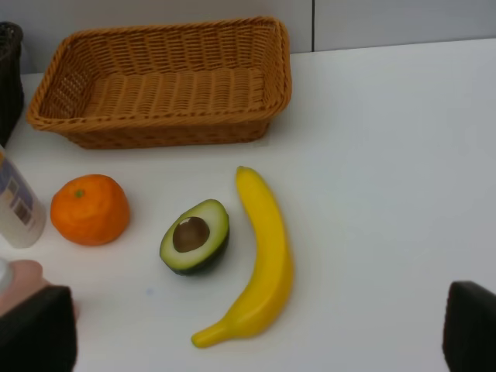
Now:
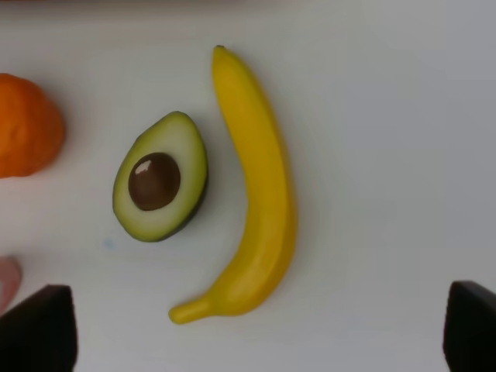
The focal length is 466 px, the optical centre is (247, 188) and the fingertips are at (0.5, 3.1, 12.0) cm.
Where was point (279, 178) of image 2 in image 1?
[279, 230]
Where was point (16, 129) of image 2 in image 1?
[103, 201]
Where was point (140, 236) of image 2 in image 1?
[176, 268]
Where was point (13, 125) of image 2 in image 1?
[101, 199]
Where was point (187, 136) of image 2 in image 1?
[216, 211]
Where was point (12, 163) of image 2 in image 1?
[94, 223]
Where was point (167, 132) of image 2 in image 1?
[202, 208]
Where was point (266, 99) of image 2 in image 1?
[272, 190]
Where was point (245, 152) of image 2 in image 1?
[256, 216]
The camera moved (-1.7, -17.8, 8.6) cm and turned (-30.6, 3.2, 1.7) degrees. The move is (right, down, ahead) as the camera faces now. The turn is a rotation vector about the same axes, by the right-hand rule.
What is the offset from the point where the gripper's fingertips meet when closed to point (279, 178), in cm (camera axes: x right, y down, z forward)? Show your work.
Match in image 1: (279, 230)
Lens distortion: small
Without the rotation = (279, 230) rotated by (30.6, -3.2, -1.7) degrees = (252, -34)
Parallax in y = -34 − 178 = -212 px
Pixels from centre = -34 − 188 = -222 px
Depth = (focal length × move down − pixels from centre × move ahead) / parallax = (466 × (-17.8) − (-222) × 8.6) / (-212) = (-8294.8 − (-1909.2)) / (-212) = -6385.6 / (-212) = 30.1 cm
Right of the camera = (x − centre x) × depth / focal length = (279 − 247) × 30.1 / 466 = 2.1 cm
Down from the camera = (y − centre y) × depth / focal length = (178 − 188) × 30.1 / 466 = -0.6 cm
Offset = (right, down, depth) − fingertips = (2.1, -0.6, 30.1) − (0.5, 3.1, 12.0) = (1.6, -3.7, 18.1) cm
Is that point where the fingertips would close? no
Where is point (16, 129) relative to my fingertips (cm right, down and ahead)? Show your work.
Match in image 1: (103, 201)
Lens distortion: small
Without the rotation = (103, 201) rotated by (30.6, -3.2, -1.7) degrees = (47, -67)
Parallax in y = -67 − 129 = -196 px
Pixels from centre = -67 − 188 = -255 px
Depth = (focal length × move down − pixels from centre × move ahead) / parallax = (466 × (-17.8) − (-255) × 8.6) / (-196) = (-8294.8 − (-2193)) / (-196) = -6101.8 / (-196) = 31.1 cm
Right of the camera ≈ -15.2 cm
Down from the camera ≈ -3.9 cm
Offset = (right, down, depth) − fingertips = (-15.2, -3.9, 31.1) − (0.5, 3.1, 12.0) = (-15.7, -7.0, 19.1) cm
Is that point where the fingertips would close? no
